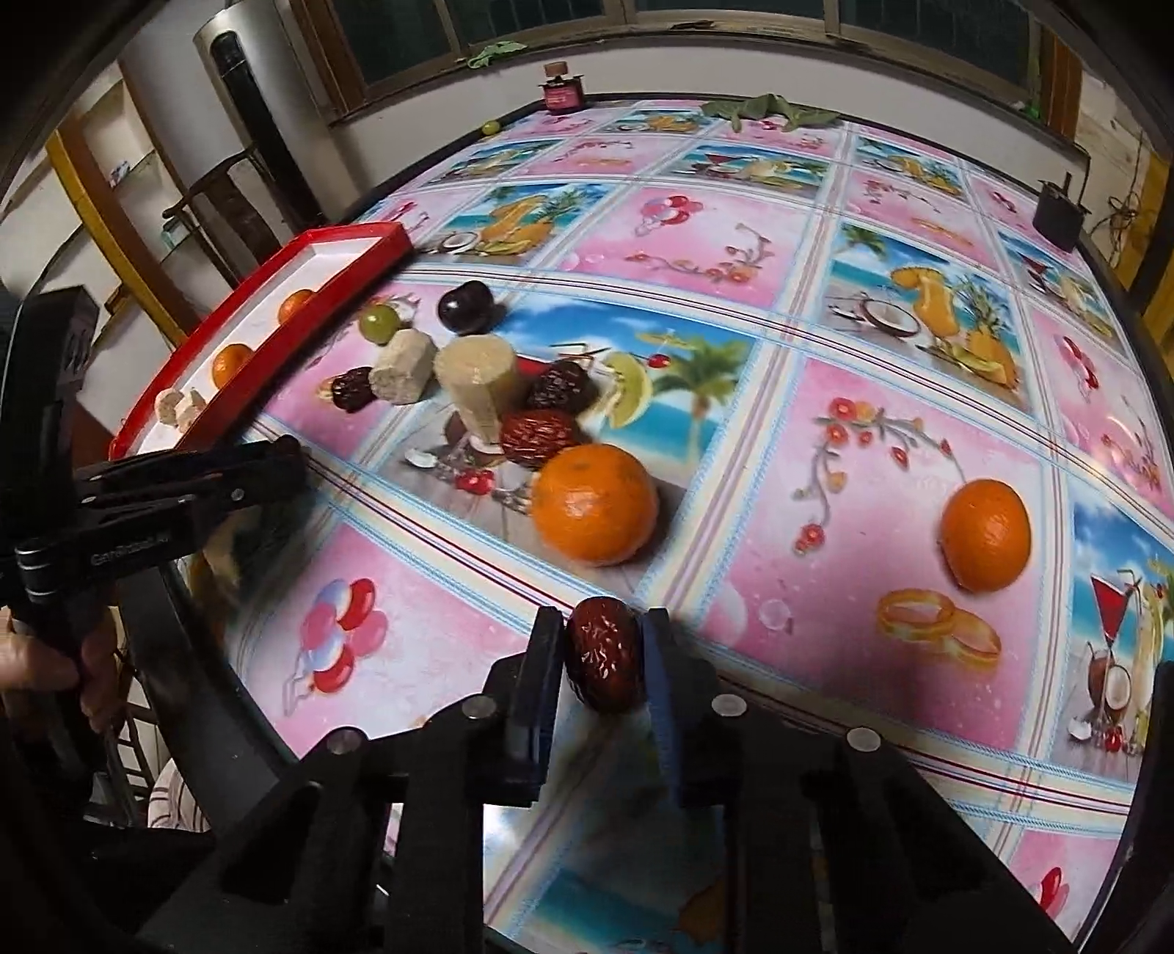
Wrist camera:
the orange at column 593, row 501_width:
3.7 cm.
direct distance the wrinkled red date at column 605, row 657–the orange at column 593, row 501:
4.2 cm.
